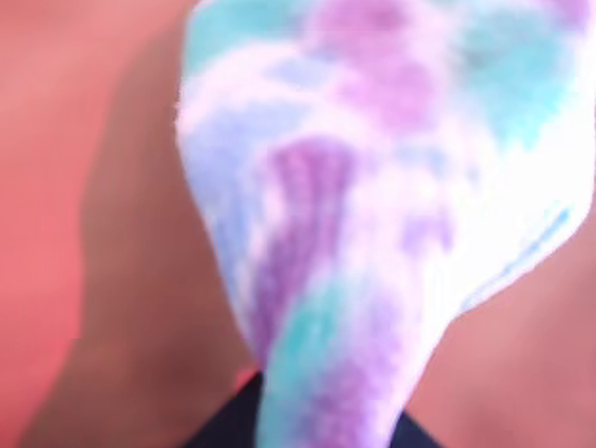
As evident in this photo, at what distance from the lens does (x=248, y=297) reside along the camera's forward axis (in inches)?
4.02

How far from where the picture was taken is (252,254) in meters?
0.10

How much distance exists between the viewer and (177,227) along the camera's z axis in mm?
163

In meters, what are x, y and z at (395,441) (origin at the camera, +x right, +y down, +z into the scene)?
(0.011, 0.025, 0.102)

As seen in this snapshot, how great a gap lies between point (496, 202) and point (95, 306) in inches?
3.10

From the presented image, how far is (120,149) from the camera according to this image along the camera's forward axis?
16.1 centimetres

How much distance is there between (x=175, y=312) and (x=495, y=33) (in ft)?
0.26

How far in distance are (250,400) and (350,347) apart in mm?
28

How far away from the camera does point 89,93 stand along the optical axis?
0.528ft

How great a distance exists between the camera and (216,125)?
11.2cm

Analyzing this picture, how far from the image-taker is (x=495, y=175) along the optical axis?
105 millimetres

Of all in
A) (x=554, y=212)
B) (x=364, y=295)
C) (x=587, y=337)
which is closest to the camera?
(x=364, y=295)

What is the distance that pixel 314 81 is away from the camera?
0.11 metres

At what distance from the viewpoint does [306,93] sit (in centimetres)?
11.2

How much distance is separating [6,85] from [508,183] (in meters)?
0.09

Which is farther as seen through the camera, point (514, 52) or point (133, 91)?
point (133, 91)

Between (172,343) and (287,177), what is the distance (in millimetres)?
64

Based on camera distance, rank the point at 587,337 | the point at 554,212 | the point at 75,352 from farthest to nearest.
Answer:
the point at 587,337, the point at 75,352, the point at 554,212

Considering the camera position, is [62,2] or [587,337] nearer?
[62,2]

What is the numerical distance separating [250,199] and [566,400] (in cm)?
11.3

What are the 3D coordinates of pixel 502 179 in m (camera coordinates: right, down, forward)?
(0.025, -0.005, 0.106)

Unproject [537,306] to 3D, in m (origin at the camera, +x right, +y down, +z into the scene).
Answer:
(0.052, 0.018, 0.191)

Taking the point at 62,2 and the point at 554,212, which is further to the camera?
the point at 62,2
